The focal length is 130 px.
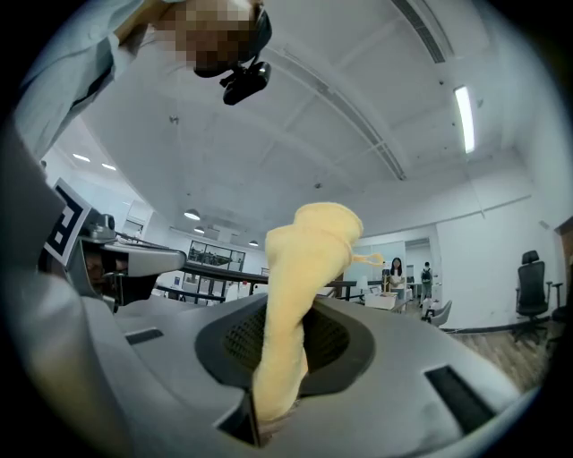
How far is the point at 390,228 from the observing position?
2.643m

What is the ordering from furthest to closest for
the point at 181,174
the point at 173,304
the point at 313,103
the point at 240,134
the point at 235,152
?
the point at 181,174 → the point at 235,152 → the point at 240,134 → the point at 313,103 → the point at 173,304

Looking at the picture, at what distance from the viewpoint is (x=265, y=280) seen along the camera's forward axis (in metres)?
1.144

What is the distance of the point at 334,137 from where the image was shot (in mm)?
2260

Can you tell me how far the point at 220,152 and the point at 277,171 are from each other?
1520 millimetres

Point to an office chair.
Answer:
[533, 284]

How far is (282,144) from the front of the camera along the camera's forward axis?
2.595m

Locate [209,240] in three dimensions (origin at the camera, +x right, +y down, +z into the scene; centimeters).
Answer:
(-384.9, 62.4, 604.2)

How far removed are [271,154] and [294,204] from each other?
2.186 m

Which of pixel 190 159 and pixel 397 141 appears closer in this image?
pixel 397 141

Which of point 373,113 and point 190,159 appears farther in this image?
point 190,159

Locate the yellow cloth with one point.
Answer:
[300, 276]

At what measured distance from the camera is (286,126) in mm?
2185

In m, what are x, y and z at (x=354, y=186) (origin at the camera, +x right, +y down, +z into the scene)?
(1.746, -1.083, 3.284)

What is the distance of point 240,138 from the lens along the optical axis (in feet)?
8.277

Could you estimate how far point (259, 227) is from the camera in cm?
712.4

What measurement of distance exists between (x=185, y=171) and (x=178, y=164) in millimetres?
337

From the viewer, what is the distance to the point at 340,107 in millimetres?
1623

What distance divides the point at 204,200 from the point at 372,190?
6.042 metres
